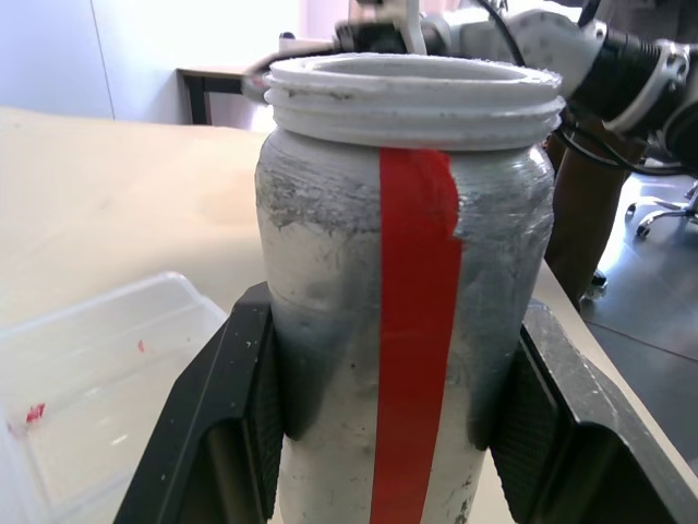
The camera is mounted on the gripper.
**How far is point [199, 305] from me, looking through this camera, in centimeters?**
~23.5 centimeters

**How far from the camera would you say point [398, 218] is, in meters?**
~0.056 meters

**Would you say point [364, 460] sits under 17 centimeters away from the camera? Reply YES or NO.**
YES

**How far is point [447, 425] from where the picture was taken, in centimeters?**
~6.9 centimeters

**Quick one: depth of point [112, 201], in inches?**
~15.0 inches

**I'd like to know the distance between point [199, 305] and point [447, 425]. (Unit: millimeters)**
~193 millimeters

